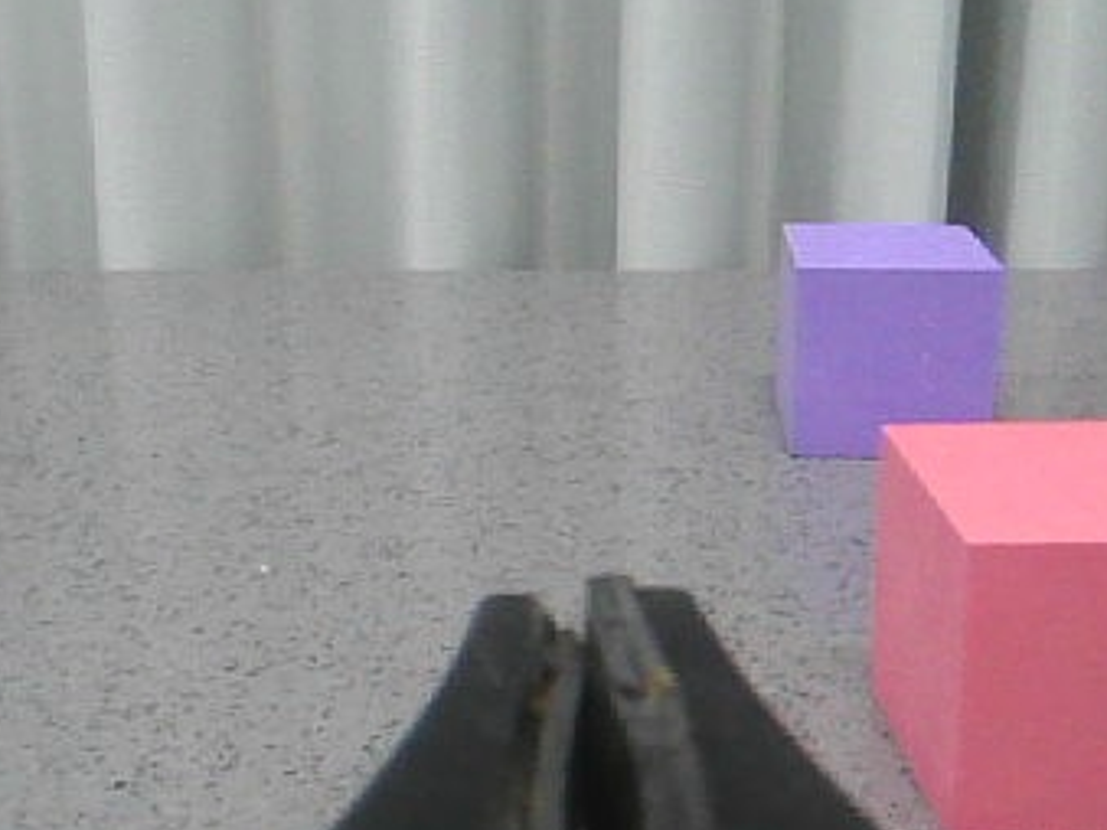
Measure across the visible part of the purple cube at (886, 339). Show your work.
Physical span: about 6.4 cm
Edges: (782, 339), (1000, 339)
Span in pixels = 1000 - 782 = 218 px
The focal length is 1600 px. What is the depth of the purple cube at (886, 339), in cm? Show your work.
Distance from the camera = focal length * physical span / span in pixels = 1600 * 6.4 / 218 = 47.0 cm
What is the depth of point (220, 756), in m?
0.33
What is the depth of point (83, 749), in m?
0.33
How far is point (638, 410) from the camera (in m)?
0.54
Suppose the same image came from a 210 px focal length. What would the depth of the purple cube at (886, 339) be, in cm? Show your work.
Distance from the camera = focal length * physical span / span in pixels = 210 * 6.4 / 218 = 6.2 cm
